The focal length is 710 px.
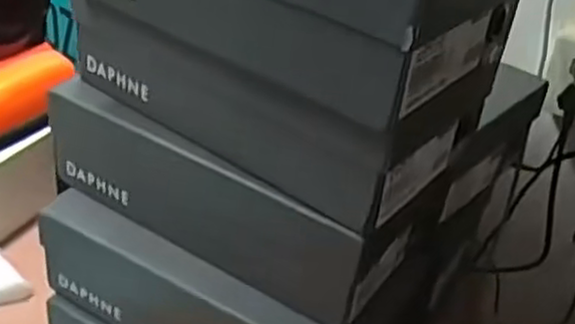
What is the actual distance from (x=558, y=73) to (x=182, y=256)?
1.385ft

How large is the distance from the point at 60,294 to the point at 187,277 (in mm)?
136

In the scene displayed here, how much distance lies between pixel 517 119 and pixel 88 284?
42.3cm

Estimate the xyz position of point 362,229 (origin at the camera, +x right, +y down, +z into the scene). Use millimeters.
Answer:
(49, 44, 468)

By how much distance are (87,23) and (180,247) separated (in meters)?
0.198

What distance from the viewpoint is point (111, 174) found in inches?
23.72

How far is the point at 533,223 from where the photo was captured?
0.806 m

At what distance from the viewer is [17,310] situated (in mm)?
733

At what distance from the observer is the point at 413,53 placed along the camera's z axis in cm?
37.3

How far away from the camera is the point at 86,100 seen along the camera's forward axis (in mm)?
577

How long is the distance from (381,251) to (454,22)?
0.192 meters

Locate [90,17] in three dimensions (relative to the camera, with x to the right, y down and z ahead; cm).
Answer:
(-15.7, -11.5, 55.8)

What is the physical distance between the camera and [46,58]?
2.708 ft

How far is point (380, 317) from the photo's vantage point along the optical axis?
1.848 feet

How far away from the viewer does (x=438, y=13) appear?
14.62 inches

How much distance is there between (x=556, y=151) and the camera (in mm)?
763

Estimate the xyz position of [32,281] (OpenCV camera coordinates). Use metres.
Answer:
(-0.270, 0.125, 0.748)

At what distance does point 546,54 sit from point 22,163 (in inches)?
23.79
